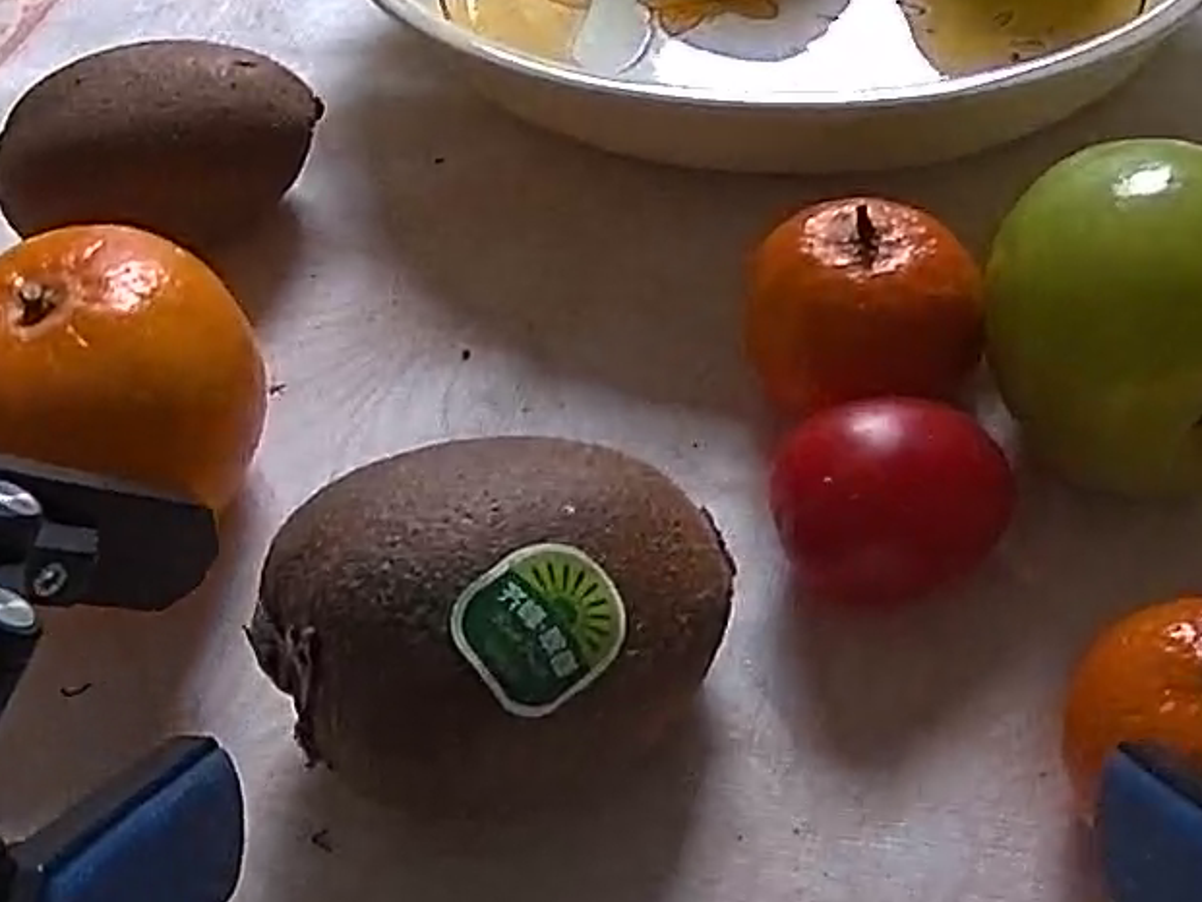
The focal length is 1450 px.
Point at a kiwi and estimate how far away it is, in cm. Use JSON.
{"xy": [480, 626], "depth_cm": 16.8}
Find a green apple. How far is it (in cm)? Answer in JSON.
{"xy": [1158, 302], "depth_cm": 19.1}
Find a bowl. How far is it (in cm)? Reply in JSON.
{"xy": [825, 14], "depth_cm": 30.0}
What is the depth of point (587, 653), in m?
0.172
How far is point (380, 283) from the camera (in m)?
0.264
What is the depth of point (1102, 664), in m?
0.175
